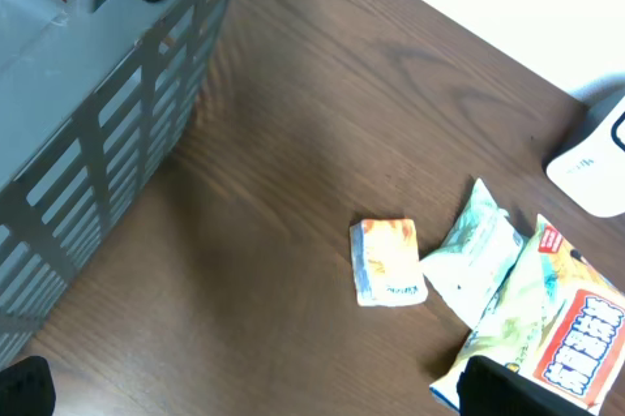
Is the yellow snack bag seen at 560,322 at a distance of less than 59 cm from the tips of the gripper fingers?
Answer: yep
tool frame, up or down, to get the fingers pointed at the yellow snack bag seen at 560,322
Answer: down
